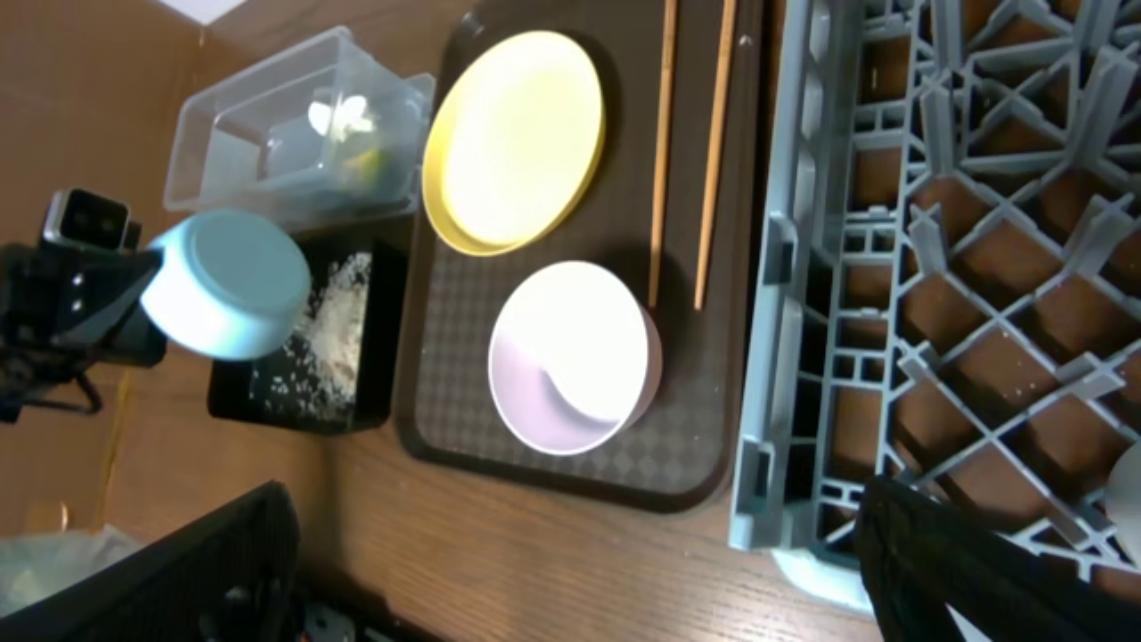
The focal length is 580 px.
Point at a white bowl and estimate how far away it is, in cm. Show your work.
Position in the image: (576, 341)
Endpoints: (521, 285), (617, 430)
Apparent span = sqrt((617 - 521)**2 + (430 - 285)**2) = 174 px
Real span ~ 11.2 cm
Distance from the camera = focal length * real span / apparent span = 580 * 11.2 / 174 = 37.3 cm
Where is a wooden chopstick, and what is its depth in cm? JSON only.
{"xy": [719, 91], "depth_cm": 37.0}
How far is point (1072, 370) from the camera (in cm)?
24.9
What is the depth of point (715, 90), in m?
0.371
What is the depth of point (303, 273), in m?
0.451
